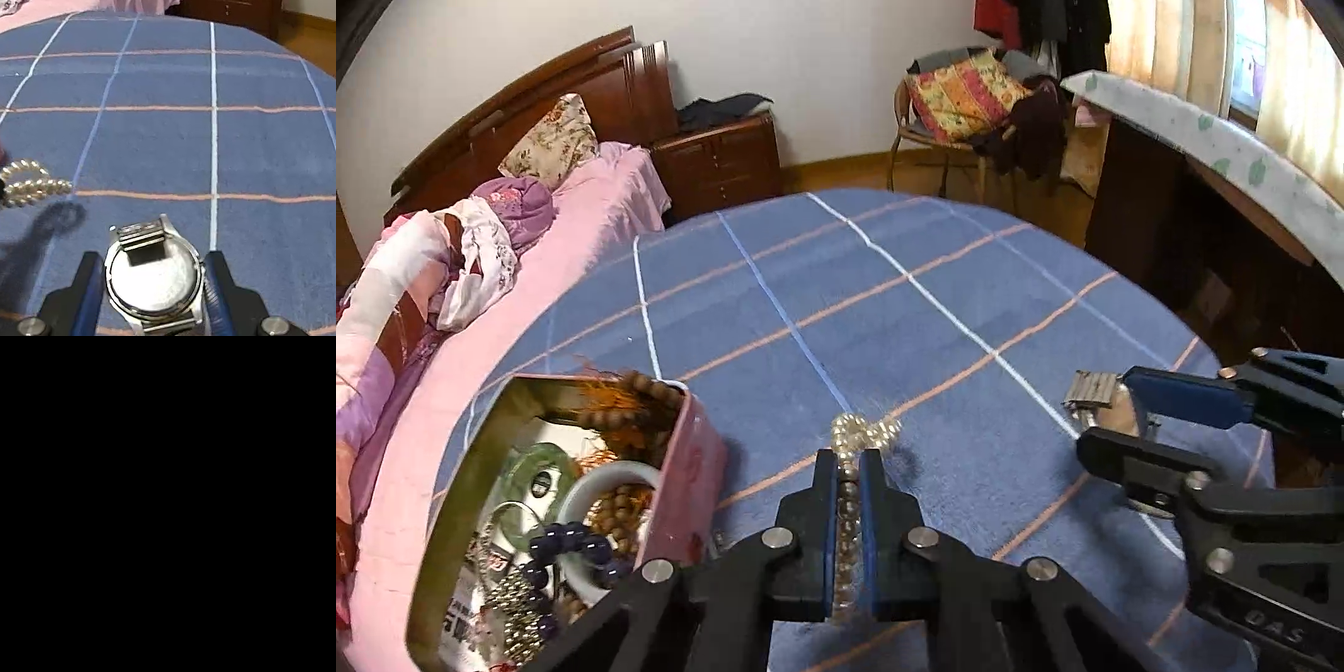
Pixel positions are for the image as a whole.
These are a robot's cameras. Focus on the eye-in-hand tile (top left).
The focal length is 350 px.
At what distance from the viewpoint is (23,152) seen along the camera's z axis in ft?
0.810

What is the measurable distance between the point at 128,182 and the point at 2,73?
0.211 meters

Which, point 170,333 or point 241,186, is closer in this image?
point 170,333

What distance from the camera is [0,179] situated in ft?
0.511

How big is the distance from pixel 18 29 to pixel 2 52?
6.0 centimetres

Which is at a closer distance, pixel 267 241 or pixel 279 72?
pixel 267 241

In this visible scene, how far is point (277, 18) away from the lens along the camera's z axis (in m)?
1.529

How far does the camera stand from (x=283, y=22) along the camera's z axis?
1.864 meters

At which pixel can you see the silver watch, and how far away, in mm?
(154, 280), 114 mm

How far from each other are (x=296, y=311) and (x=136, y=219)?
0.340 feet

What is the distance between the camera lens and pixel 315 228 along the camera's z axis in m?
0.189

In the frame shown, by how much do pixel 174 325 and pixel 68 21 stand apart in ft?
1.302

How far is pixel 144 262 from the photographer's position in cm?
11.8

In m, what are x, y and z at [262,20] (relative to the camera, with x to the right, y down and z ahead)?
(0.469, -0.722, 1.556)

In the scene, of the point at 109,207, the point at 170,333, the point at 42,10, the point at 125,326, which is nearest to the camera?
the point at 170,333

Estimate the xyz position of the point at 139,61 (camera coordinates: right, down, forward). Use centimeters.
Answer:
(-2.7, -10.4, 32.7)

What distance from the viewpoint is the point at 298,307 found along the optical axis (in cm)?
15.5

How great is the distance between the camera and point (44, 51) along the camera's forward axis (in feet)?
1.147
